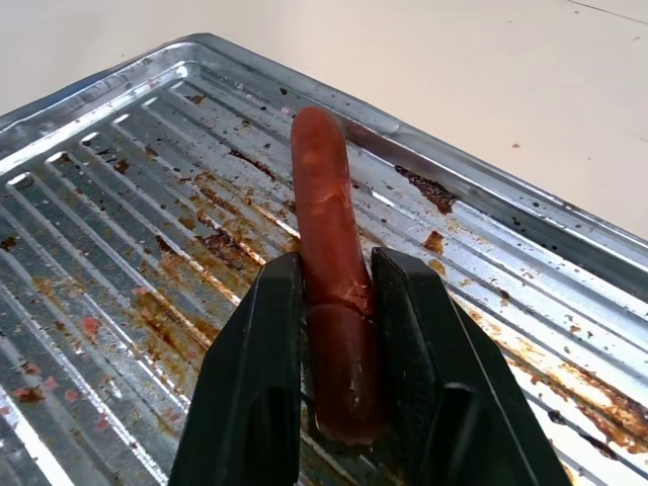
Looking through the camera, the sausage near column 329, row 254 is about 9.4 cm away.
The nearer to the camera, of the spot at pixel column 26, row 393 and the spot at pixel column 99, row 165, is the spot at pixel column 26, row 393.
Measured point to point, the sausage near column 329, row 254 and the spot at pixel column 99, row 165 are 10.3 cm apart.
The estimated distance from the spot at pixel column 312, row 347 to the spot at pixel column 168, row 215 is 7.1 cm.
Along the camera's viewing axis, the spot at pixel column 578, row 306 is 10.3 cm out.
